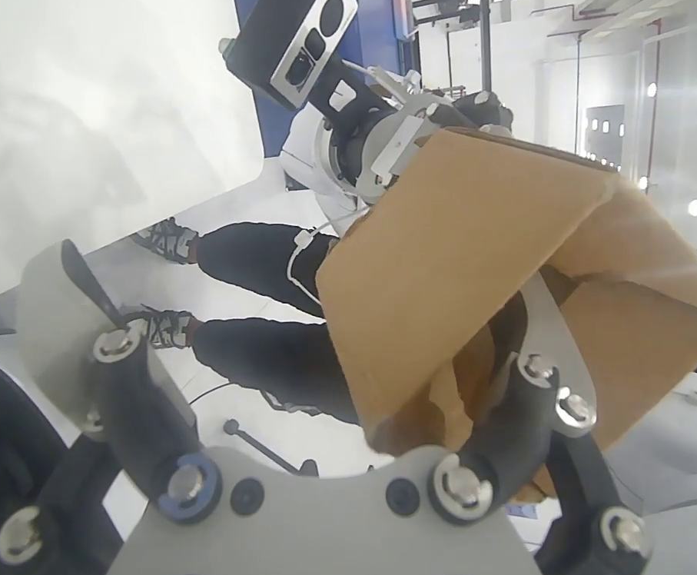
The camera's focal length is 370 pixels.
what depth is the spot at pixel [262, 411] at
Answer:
1896 millimeters
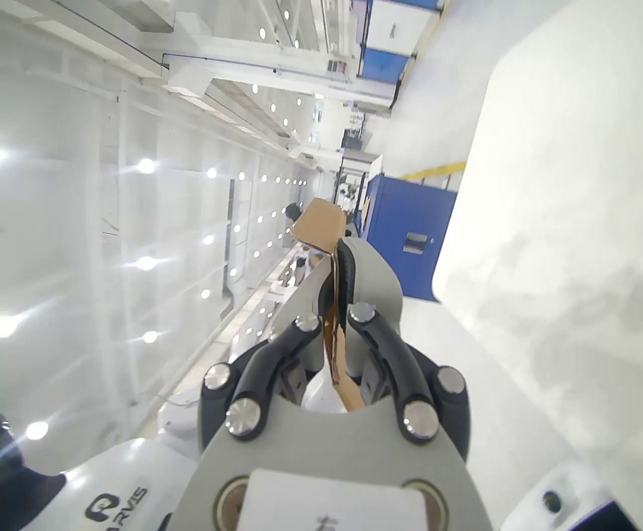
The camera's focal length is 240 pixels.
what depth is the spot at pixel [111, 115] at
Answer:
2824 millimeters
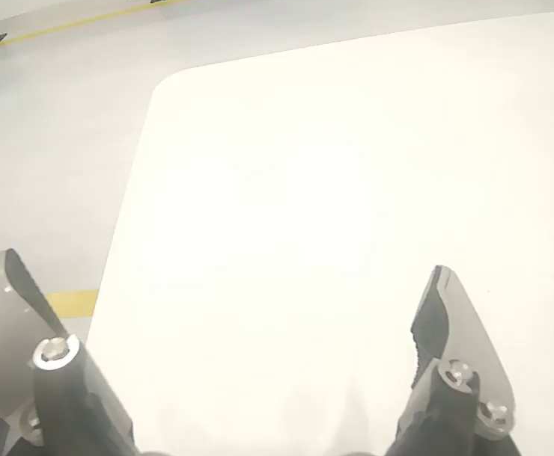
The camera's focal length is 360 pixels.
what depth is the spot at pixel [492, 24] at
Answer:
491 millimeters
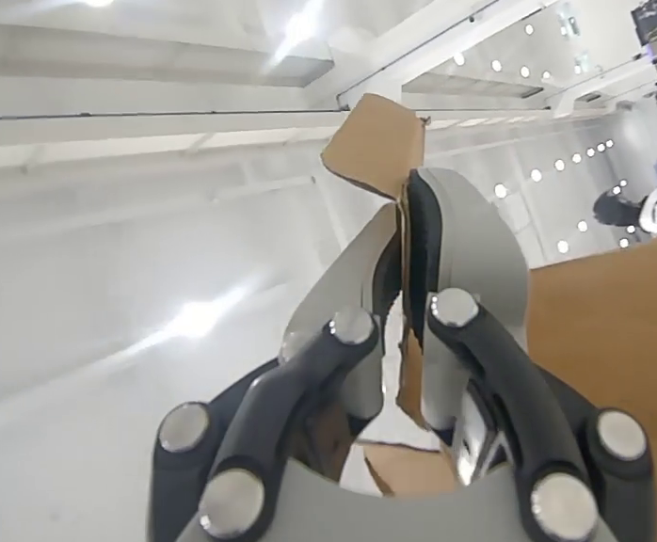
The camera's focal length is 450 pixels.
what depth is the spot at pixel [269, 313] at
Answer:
4355 millimeters
